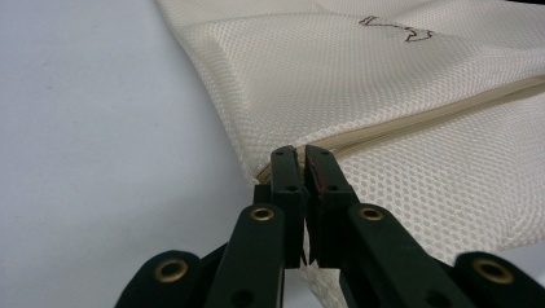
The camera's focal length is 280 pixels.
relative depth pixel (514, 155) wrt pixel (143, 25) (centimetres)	-6.0
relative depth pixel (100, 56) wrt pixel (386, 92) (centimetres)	4.1
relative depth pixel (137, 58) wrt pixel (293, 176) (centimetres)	14.9
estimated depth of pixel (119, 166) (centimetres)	18.3
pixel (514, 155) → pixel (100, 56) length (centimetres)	32.9
